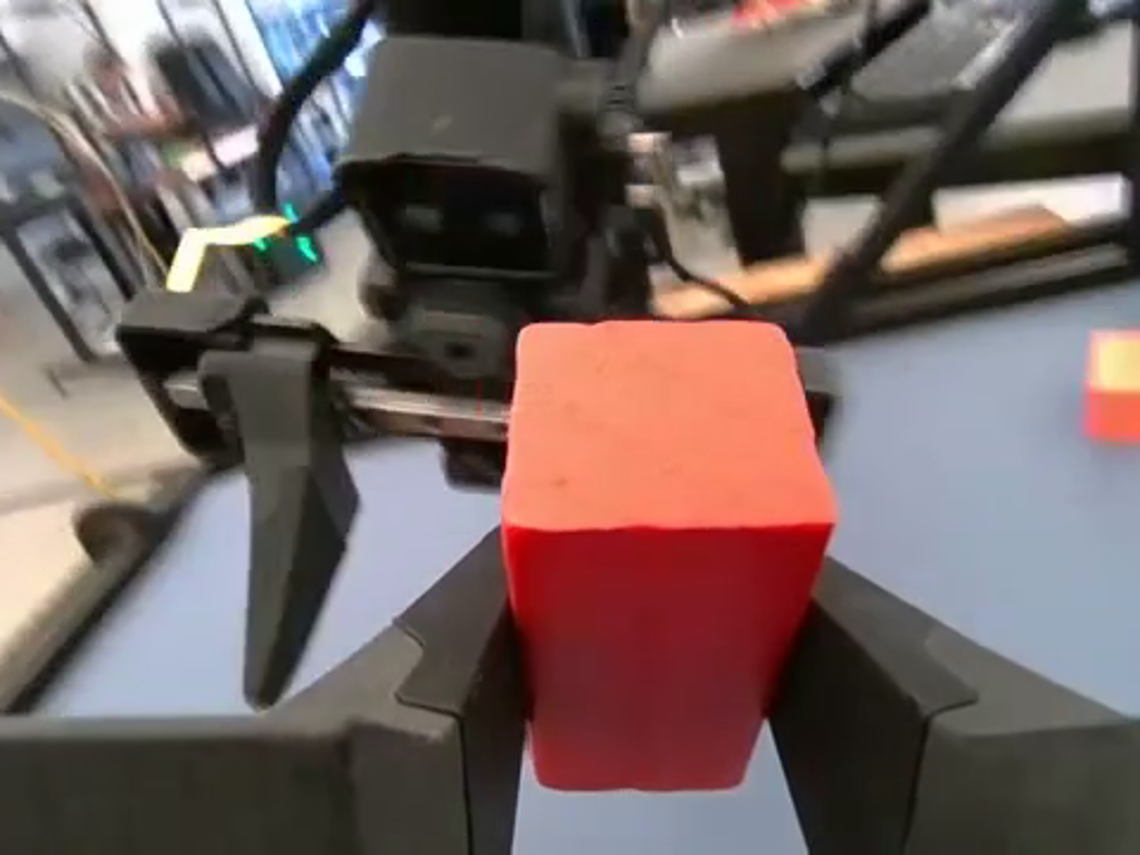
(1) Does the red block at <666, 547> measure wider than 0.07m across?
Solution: Nope.
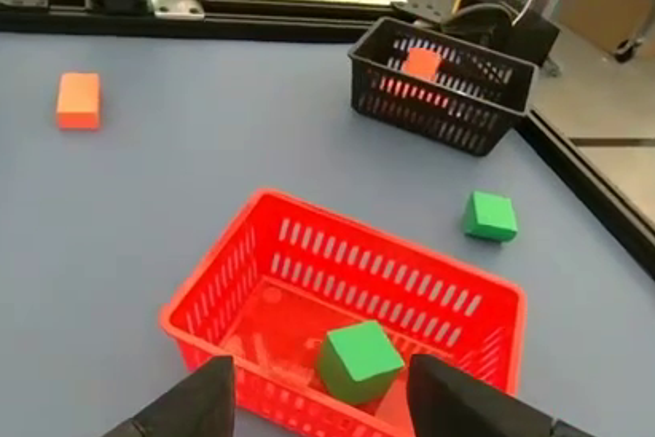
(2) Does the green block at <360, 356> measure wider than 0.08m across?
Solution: Nope.
